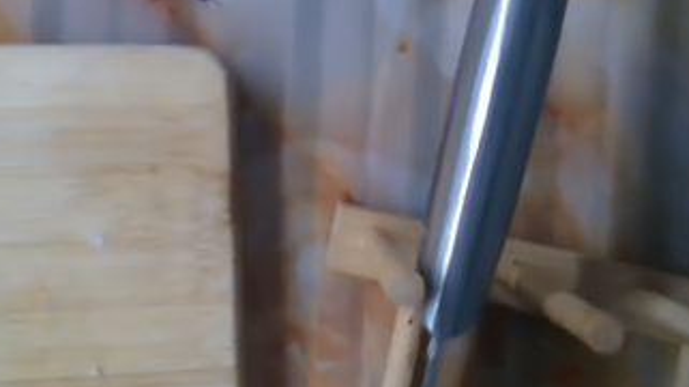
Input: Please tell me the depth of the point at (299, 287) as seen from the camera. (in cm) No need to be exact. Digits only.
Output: 32
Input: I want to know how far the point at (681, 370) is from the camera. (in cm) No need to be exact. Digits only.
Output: 32
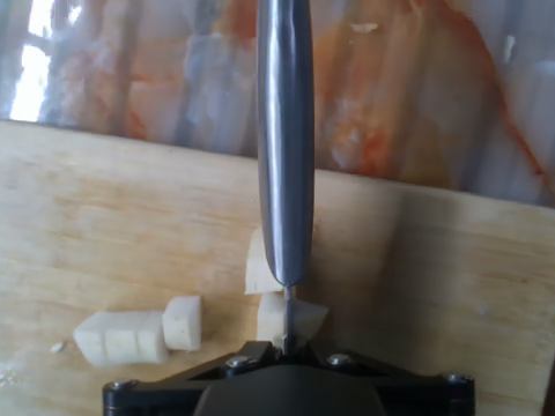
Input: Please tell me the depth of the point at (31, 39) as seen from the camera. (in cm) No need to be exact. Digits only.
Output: 31
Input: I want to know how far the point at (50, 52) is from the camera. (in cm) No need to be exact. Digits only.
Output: 31
